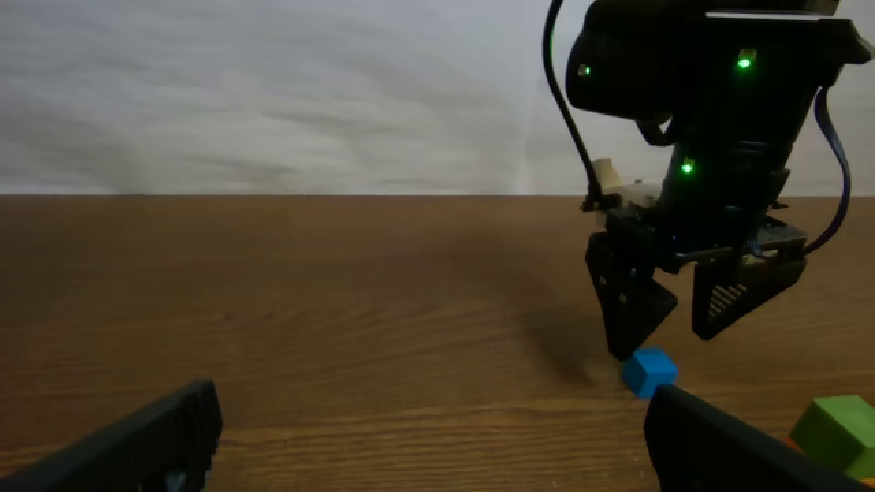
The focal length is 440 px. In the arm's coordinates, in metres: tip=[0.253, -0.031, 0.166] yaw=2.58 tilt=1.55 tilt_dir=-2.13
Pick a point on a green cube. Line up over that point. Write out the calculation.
Green cube: pixel (836, 424)
Spot straight below the gripper: below the image
Gap right in the image ~ 0.229 m
Gap up in the image ~ 0.116 m
Image right, in the arm's axes = (cos(yaw), sin(yaw)) = (cos(2.58), sin(2.58)) = (-0.846, 0.533)
Image up, in the arm's axes = (-sin(yaw), cos(yaw)) = (-0.533, -0.846)
Move = gap right * image right + gap up * image up = 0.229 * (-0.846, 0.533) + 0.116 * (-0.533, -0.846) = (-0.256, 0.024) m
Goal = tip + move = (0.253, -0.031) + (-0.256, 0.024) = (-0.003, -0.007) m
Distance to move = sqrt((-0.256)**2 + 0.024**2) = 0.257 m
Lined up before the move (within 0.02 m)? 0.257 >= 0.02, so no
